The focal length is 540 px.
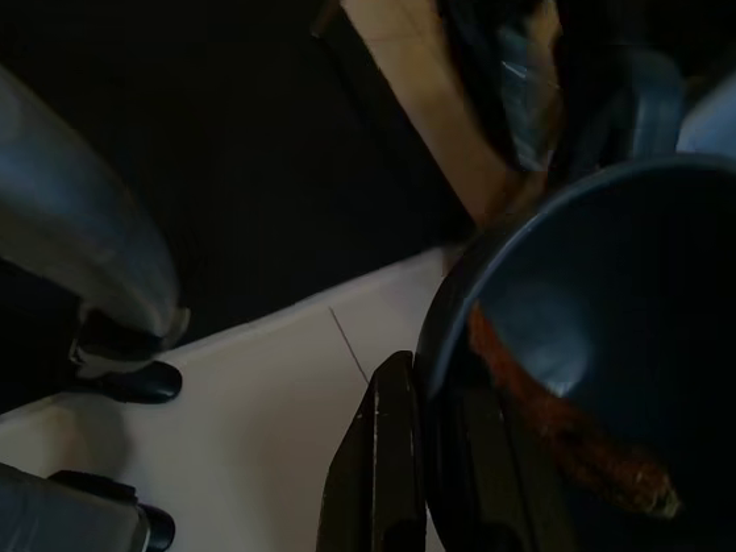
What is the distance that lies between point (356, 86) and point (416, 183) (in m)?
0.231

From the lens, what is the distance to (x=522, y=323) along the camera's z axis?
0.151 m

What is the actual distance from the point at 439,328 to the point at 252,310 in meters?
0.728

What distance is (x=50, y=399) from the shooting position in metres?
0.735

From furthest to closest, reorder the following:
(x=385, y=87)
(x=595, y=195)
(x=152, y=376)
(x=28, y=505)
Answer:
(x=385, y=87)
(x=152, y=376)
(x=28, y=505)
(x=595, y=195)

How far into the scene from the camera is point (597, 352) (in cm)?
15.2

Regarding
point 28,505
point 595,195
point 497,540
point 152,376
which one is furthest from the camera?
point 152,376

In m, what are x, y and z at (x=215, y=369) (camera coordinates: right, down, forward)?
(-0.223, 0.136, 0.787)

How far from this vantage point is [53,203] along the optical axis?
0.330 metres

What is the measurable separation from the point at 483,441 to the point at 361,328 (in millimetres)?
777

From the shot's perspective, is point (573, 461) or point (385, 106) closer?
point (573, 461)

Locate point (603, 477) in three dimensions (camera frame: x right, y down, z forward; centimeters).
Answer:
(5.6, 4.8, 12.5)

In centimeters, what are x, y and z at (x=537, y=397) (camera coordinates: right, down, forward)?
(4.3, 3.0, 13.2)

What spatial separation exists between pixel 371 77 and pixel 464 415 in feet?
3.377

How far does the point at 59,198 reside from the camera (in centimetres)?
33.2

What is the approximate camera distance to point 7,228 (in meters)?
0.338

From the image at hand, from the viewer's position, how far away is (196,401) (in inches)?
30.04

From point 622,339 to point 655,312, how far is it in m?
0.012

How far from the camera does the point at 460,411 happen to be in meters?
0.082

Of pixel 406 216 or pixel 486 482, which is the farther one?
pixel 406 216

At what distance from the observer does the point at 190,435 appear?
0.748 meters

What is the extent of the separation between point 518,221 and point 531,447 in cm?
3.8

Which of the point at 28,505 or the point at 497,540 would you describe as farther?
the point at 28,505
